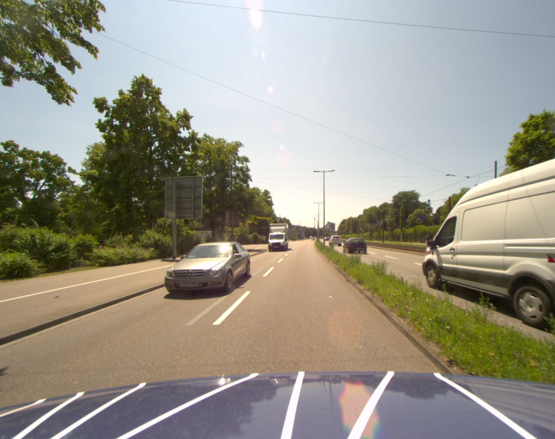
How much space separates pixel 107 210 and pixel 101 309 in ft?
114

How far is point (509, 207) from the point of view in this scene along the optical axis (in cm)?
440

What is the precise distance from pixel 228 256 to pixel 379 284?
15.7 ft

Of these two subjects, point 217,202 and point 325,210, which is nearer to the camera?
point 325,210

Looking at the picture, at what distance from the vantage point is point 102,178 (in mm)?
26607

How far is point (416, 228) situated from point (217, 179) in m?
41.1

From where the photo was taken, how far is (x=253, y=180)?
38.7 meters

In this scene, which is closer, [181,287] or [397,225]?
[181,287]

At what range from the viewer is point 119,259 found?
14.4m

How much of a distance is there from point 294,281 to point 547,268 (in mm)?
7333

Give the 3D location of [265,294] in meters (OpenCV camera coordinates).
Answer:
(-0.30, 2.21, 7.66)

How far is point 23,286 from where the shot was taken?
9.23m

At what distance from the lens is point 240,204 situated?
31.7 m

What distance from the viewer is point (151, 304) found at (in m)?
7.12

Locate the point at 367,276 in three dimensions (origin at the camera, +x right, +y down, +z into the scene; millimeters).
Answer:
(2940, 1848, 8185)

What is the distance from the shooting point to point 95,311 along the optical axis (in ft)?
20.6

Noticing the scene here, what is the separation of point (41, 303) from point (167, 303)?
9.58 ft

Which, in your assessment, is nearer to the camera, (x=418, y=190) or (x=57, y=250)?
(x=57, y=250)

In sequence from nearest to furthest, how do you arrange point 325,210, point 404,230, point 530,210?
point 530,210, point 325,210, point 404,230

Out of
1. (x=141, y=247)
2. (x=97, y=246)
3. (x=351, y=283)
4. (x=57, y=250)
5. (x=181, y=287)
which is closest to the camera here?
(x=181, y=287)

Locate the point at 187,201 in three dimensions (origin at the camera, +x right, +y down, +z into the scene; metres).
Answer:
(-6.13, -1.21, 19.31)

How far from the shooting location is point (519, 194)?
424 centimetres

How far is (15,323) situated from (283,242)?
25.5 metres
